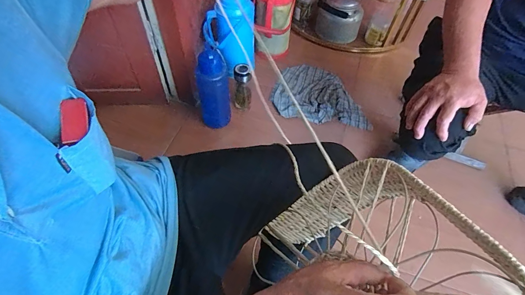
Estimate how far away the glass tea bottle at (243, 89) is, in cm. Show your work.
Opposite edges: (242, 63), (243, 110)
True span: about 17.3 cm
Span in pixels = sqrt((243 - 242)^2 + (110 - 63)^2) = 47 px
Focal length: about 290 px
Depth = focal length * true span / span in pixels = 290 * 17.3 / 47 = 106.7 cm
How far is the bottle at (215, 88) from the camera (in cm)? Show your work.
Opposite edges: (208, 48), (218, 128)
True span: about 28.0 cm
Span in pixels = sqrt((218 - 208)^2 + (128 - 48)^2) = 81 px
Depth = focal length * true span / span in pixels = 290 * 28.0 / 81 = 100.2 cm
